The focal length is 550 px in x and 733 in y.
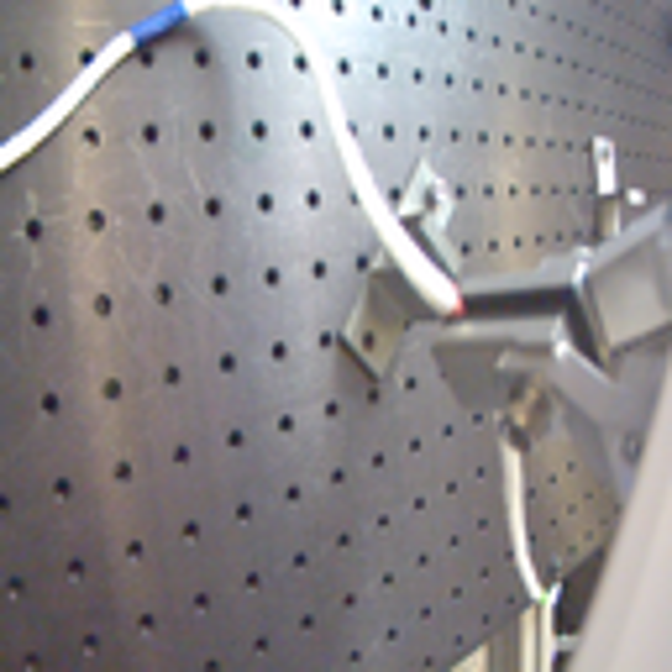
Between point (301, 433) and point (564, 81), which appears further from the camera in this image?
point (564, 81)

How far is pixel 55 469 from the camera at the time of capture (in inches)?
7.36

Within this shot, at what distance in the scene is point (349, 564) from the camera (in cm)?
26.4

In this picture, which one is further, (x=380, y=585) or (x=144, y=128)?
(x=380, y=585)

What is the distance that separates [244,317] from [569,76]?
0.295 metres

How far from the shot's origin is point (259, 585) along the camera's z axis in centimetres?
23.7

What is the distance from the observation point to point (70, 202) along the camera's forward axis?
0.621ft

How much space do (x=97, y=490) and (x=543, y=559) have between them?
29.4 cm

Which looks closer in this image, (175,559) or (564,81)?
(175,559)

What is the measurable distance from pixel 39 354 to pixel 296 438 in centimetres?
11.5

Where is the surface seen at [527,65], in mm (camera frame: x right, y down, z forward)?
(127, -141, 345)

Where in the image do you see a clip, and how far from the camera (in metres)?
[396,296], 0.267 metres

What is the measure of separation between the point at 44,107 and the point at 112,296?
62 mm

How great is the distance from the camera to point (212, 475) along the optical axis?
0.734ft

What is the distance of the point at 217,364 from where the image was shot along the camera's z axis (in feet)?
0.740

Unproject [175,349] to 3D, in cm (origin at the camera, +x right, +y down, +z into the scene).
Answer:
(-6.6, 0.3, 21.5)

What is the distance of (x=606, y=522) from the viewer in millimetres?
410

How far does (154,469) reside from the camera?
0.210 m

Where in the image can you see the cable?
[349, 144]
